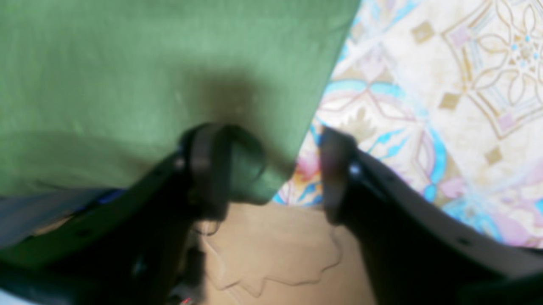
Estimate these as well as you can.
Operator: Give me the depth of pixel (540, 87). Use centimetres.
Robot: 10.4 cm.
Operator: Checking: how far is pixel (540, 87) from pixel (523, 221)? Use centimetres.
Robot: 6.8 cm.
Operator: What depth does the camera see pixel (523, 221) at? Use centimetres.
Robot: 11.8 cm.
